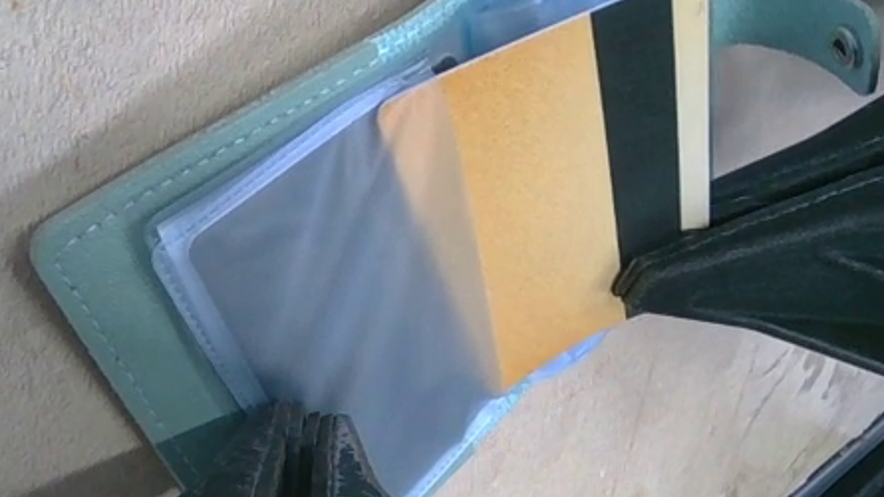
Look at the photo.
The separation between the fingertips and the orange-gold credit card measures 0.066 meters.
